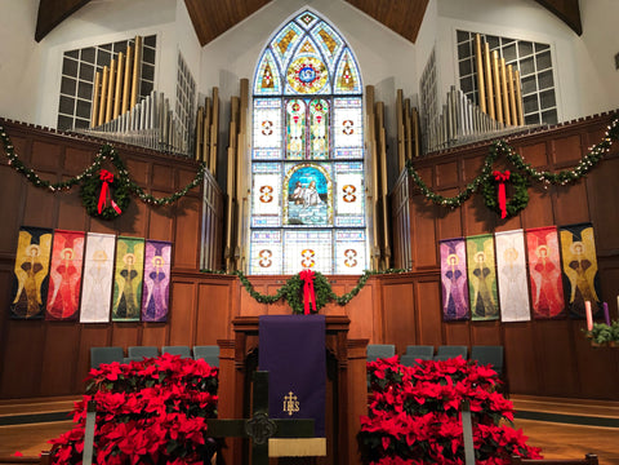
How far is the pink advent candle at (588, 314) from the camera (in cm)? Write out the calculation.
Edges: (587, 300), (590, 331)
Physical size: about 23.6 cm
Apparent size = sqrt((590 - 587)^2 + (331 - 300)^2) = 31 px
Focal length: about 490 px
Depth = focal length * physical size / apparent size = 490 * 23.6 / 31 = 373.0 cm
